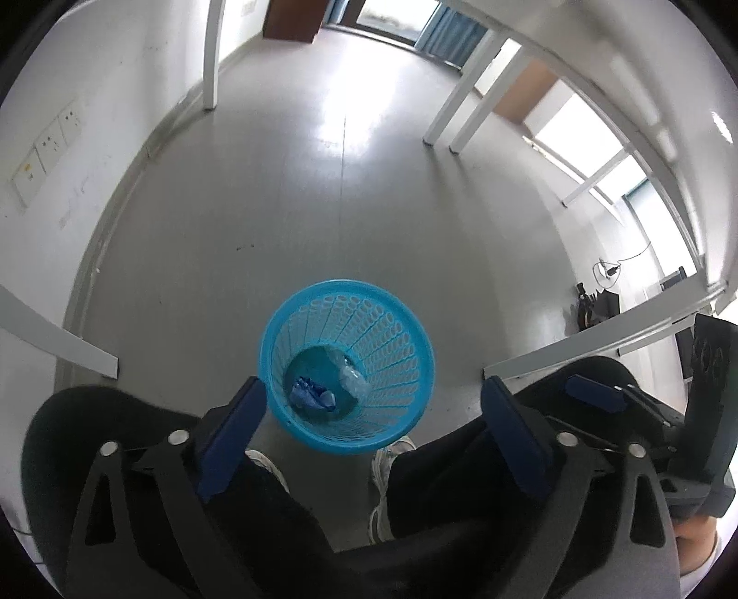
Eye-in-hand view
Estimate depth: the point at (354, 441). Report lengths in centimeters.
36.7 cm

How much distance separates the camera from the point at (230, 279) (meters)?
0.606 m

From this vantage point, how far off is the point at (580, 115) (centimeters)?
145.1 cm

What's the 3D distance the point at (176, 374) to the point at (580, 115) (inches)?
113.9 in

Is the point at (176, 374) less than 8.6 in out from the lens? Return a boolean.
False

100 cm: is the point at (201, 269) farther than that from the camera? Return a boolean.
False

